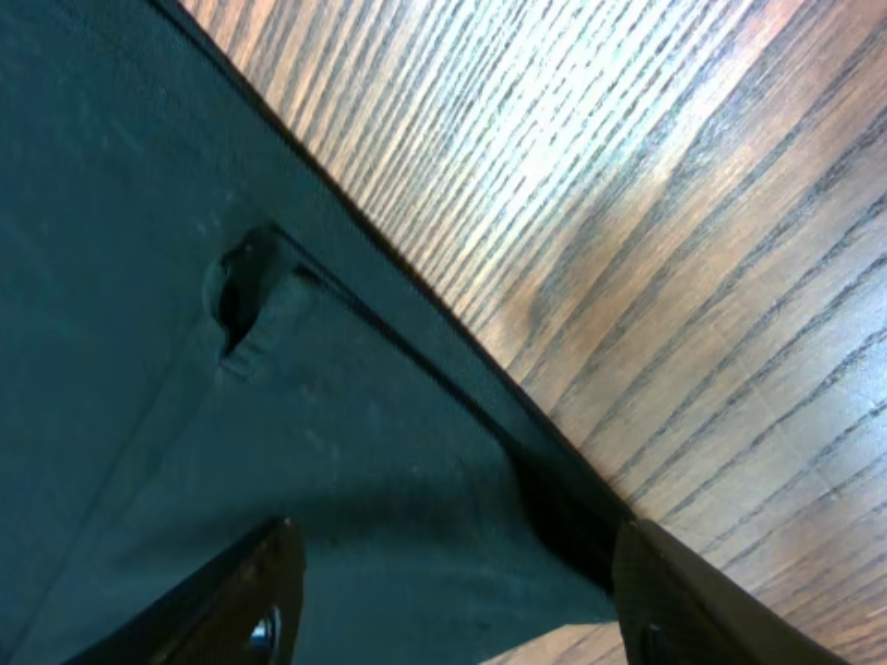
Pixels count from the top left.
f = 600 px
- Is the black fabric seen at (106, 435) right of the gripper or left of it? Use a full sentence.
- To reach the black fabric seen at (106, 435), the hand has to go left.
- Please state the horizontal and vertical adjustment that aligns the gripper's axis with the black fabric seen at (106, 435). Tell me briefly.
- Shift 14.0 centimeters to the left and 6.5 centimeters down.
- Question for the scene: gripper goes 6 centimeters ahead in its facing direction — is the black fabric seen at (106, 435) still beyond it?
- Yes.
